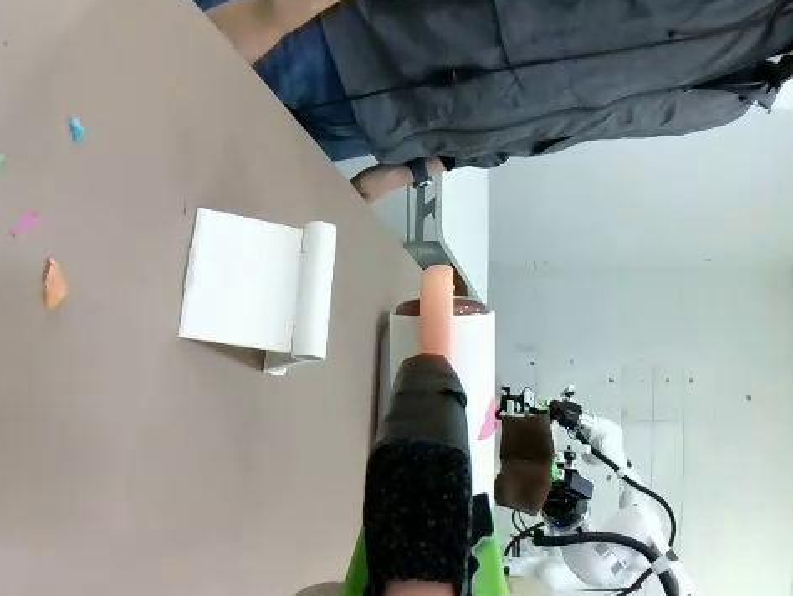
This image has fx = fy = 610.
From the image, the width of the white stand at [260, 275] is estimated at 0.113 m.
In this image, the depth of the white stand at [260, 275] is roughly 0.462 m.
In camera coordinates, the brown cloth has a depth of 0.901 m.
